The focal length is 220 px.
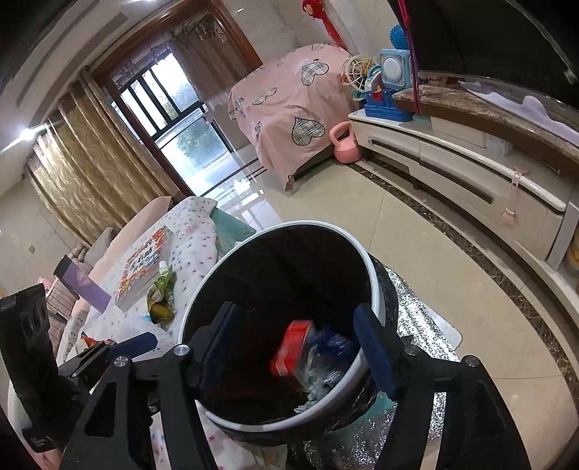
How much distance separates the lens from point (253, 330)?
0.276 metres

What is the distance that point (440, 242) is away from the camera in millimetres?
673

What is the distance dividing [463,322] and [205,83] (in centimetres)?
376.7

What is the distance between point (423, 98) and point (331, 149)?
84.8cm

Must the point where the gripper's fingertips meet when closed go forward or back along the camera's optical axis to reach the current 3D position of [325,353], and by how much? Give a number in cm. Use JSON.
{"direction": "forward", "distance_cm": 10.1}

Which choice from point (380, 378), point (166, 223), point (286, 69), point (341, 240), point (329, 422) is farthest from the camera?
point (286, 69)

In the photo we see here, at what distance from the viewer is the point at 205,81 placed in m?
2.419

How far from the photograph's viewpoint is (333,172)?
1.323 metres

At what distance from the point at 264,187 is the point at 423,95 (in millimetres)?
1325

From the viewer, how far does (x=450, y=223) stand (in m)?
0.696

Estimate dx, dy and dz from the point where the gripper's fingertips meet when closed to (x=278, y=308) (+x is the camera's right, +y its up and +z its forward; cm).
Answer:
(-2.3, -4.8, 17.1)

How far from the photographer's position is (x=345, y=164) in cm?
133.1

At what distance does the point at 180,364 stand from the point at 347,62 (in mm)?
1391

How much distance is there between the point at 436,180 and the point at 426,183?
0.076 metres

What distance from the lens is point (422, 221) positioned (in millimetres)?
773

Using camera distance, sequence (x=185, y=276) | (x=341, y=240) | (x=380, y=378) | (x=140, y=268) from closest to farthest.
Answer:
1. (x=380, y=378)
2. (x=341, y=240)
3. (x=185, y=276)
4. (x=140, y=268)

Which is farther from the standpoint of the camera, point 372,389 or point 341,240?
point 341,240

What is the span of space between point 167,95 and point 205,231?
3.622 meters

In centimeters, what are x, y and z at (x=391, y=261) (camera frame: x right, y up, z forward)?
(34.1, -4.9, 73.2)

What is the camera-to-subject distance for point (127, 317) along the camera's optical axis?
0.343 m

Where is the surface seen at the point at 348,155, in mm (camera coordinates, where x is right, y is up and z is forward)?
(334, 566, 1255)

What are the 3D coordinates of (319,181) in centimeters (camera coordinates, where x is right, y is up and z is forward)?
(15.8, 41.1, 132.6)

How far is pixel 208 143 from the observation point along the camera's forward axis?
10.385 ft

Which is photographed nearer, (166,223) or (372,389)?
(372,389)

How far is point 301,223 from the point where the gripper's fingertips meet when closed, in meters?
0.113

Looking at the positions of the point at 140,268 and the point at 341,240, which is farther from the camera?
the point at 140,268

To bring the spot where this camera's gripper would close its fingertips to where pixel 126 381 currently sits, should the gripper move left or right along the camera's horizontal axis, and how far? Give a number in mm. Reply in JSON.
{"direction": "left", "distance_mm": 62}
